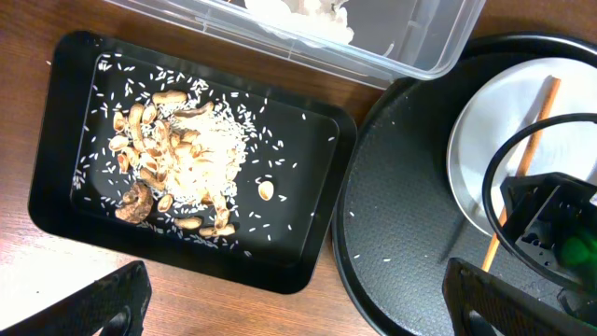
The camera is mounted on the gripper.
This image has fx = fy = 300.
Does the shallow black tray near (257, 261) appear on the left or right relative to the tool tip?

left

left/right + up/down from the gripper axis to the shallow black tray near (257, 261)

left by 4.5 cm; down by 16.5 cm

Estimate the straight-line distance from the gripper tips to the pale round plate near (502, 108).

31.3 cm

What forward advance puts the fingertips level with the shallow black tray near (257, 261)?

18.1 cm

